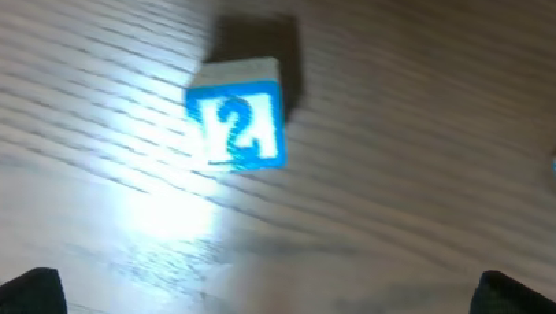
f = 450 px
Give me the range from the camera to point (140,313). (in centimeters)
Roughly 21.3 cm
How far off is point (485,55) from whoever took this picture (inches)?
Roughly 6.4 in
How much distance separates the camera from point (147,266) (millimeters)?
Roughly 202 mm
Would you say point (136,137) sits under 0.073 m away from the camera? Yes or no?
No
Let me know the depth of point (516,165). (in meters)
Roughly 0.182 m
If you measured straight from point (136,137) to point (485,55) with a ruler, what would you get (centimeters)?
Roughly 13.6 cm
